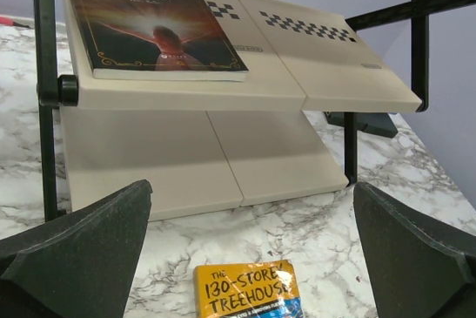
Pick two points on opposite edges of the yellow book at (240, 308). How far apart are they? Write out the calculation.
True span ≈ 13.2 cm
Edge pixels: (197, 311), (300, 305)
Span in pixels = √((300 − 197)² + (311 − 305)²) = 103 px
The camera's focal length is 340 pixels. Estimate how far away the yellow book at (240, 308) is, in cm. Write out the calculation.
Distance from the camera = focal length × true span / span in pixels = 340 × 13.2 / 103 = 43.6 cm
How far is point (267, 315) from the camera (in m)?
0.42
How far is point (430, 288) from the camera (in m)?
0.08
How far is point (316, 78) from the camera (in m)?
0.43
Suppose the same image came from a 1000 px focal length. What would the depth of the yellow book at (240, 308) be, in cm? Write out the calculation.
Distance from the camera = focal length × true span / span in pixels = 1000 × 13.2 / 103 = 128.2 cm
